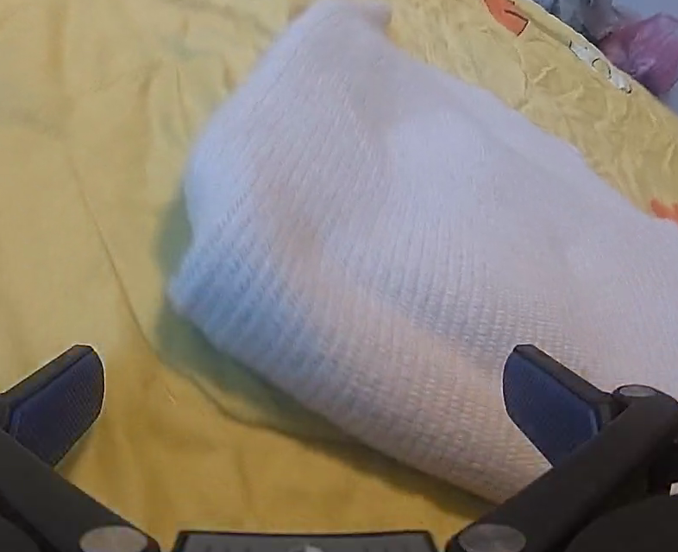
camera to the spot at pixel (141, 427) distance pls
15.8 cm.

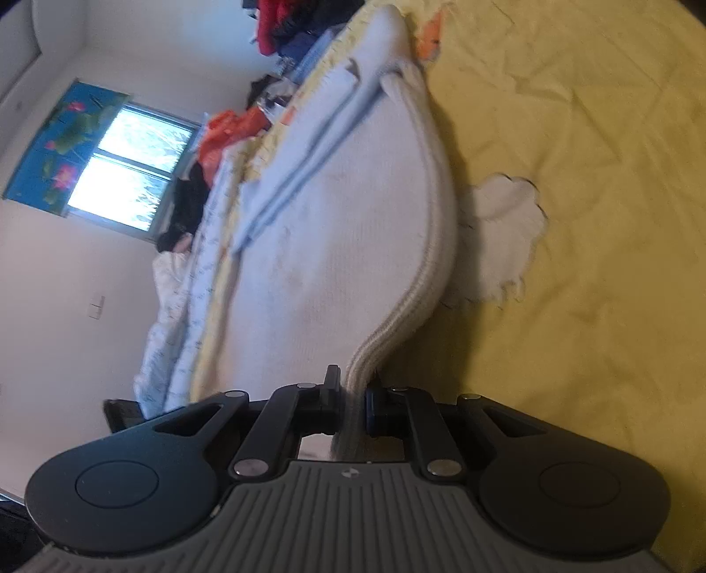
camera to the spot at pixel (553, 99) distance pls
11.8 cm.

